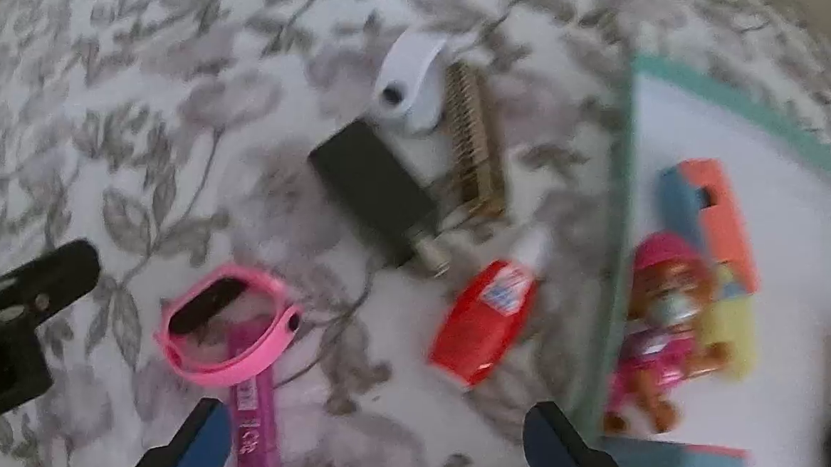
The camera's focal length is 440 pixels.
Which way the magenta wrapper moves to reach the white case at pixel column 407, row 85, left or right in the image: right.
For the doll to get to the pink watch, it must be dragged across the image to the left.
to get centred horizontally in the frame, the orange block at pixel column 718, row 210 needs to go left.
